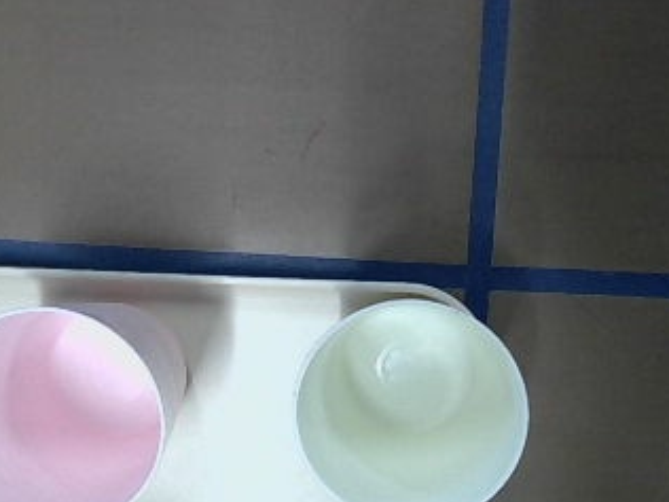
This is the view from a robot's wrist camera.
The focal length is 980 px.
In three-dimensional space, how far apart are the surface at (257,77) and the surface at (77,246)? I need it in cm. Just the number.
9.9
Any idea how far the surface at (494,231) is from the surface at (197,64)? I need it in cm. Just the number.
13.4
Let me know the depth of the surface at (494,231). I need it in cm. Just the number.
39.4
